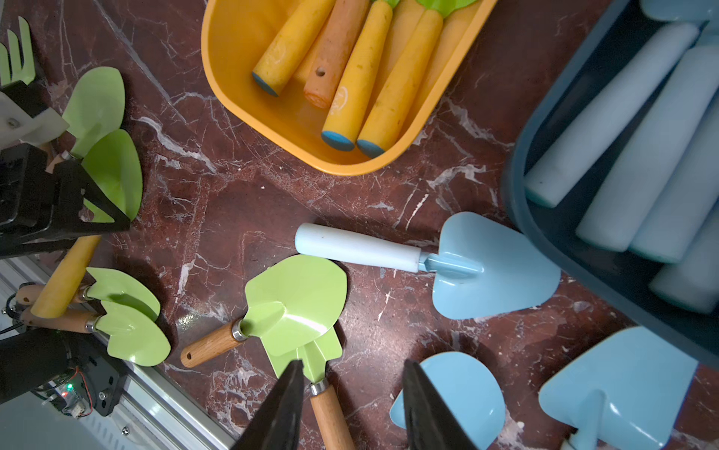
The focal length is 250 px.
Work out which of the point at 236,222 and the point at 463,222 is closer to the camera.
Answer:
point at 463,222
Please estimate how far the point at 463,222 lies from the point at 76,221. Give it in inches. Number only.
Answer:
12.9
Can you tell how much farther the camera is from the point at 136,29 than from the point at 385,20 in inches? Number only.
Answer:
3.4
